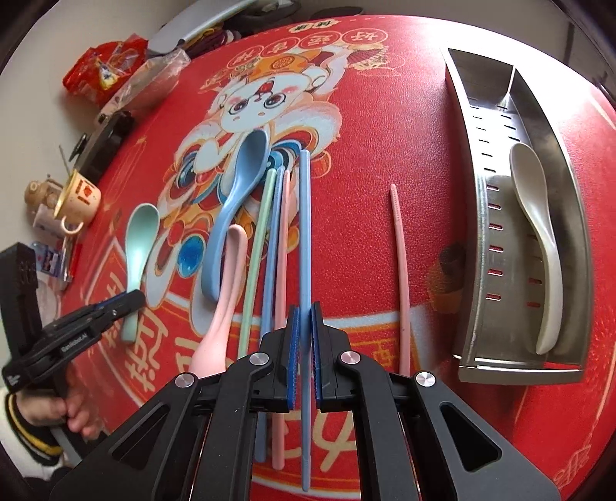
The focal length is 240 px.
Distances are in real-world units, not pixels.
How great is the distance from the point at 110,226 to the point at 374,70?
0.422m

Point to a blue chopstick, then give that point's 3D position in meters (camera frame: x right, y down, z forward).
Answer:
(304,231), at (0.001, -0.015, 0.140)

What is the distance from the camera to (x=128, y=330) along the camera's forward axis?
0.187 meters

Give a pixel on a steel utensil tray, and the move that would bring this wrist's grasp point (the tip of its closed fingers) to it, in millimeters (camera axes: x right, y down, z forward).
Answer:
[477, 239], offset (81, -44, -39)

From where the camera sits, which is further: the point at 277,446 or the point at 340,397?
the point at 277,446

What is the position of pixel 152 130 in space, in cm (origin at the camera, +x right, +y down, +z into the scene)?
(-28.1, -23.5, 33.2)

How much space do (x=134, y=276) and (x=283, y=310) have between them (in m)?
0.165

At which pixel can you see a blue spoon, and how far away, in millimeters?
(239, 192), 179 millimeters

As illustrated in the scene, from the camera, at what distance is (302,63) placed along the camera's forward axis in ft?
0.799

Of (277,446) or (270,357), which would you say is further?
(277,446)

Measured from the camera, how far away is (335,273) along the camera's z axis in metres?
0.151

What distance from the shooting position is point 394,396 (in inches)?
2.47

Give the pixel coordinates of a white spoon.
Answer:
(539,223)

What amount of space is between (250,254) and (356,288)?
82 mm

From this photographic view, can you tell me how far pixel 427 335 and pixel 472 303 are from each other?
0.147 ft

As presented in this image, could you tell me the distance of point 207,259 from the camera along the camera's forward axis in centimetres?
16.5

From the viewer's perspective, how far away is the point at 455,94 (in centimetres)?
13.7

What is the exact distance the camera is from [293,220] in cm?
17.2

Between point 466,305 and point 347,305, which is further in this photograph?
point 347,305

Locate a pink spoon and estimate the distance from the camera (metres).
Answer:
[227,285], 0.166 metres

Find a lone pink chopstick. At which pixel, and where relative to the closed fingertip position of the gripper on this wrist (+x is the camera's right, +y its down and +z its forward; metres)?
(400, 250), offset (0.058, -0.040, 0.007)

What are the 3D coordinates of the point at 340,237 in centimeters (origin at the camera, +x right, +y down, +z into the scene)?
(2.4, -1.2, 15.7)

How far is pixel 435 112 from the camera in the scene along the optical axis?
0.529 ft
